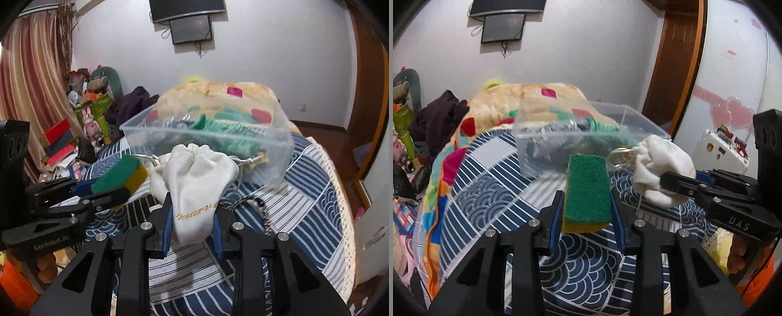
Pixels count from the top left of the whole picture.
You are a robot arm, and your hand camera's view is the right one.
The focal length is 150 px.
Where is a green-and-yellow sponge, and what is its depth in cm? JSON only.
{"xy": [587, 184], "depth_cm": 11.5}
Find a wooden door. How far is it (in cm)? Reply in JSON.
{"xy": [672, 61], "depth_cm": 150.6}
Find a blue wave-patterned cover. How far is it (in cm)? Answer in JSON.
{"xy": [495, 194], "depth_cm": 16.4}
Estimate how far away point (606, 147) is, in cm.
21.0
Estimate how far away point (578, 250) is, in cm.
13.3
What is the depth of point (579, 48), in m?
1.320
